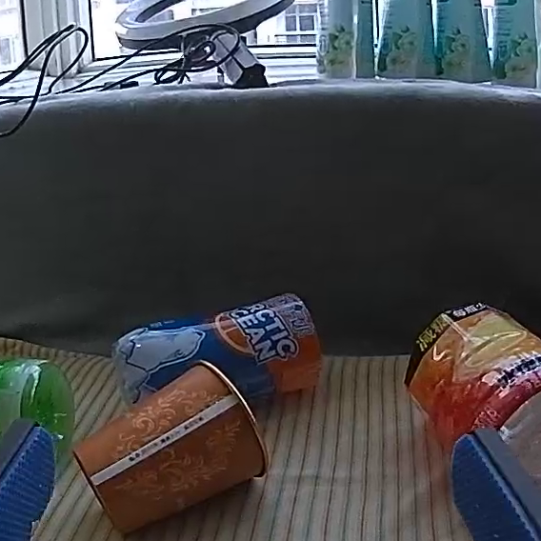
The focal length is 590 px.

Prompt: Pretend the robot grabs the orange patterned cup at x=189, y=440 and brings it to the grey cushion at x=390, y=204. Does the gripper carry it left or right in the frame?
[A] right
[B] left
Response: [A]

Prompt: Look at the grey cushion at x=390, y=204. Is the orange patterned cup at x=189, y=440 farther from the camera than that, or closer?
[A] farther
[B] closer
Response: [B]

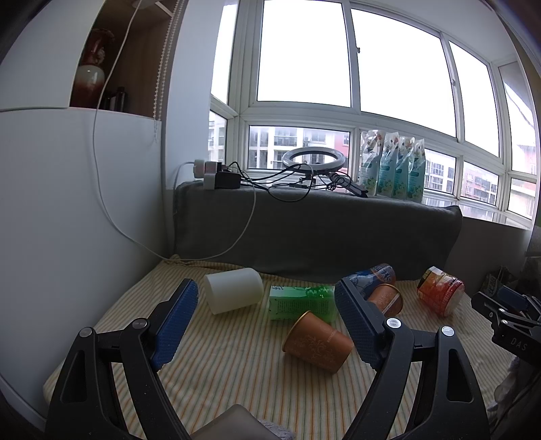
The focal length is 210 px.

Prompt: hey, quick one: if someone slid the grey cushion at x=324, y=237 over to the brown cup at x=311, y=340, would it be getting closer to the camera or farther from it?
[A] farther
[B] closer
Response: [B]

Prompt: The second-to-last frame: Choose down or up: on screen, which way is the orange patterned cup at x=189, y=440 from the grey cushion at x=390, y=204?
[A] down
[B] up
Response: [A]

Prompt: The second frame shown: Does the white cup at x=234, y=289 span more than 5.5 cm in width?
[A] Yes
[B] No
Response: [A]

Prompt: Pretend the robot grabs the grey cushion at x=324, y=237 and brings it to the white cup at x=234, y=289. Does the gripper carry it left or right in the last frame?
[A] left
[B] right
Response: [A]

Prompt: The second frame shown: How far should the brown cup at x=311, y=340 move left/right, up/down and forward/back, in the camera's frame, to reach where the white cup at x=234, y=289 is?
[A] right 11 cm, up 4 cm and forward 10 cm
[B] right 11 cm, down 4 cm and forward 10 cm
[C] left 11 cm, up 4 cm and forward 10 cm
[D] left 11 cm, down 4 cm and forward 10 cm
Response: [C]

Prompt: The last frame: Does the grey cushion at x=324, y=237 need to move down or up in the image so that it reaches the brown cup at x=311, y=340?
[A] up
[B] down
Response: [B]

